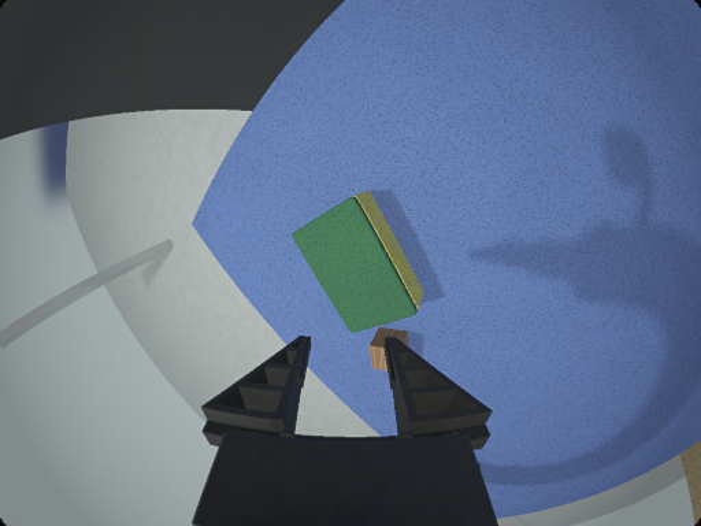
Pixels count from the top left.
Q1. Find the distance between the cube at [378, 345] and the camera.
A1. 10.0 inches

Q2. How far is the cube at [378, 345] located from the sponge at [360, 263]?
A2. 3.6 inches

Q3. What's the distance from my viewpoint to the sponge at [360, 263]?
A3. 8.5 inches

Q4. When you look at this picture and think about how far things are from the camera, which would you say is nearer, the point at [481, 352] or the point at [482, 107]?
A4. the point at [482, 107]

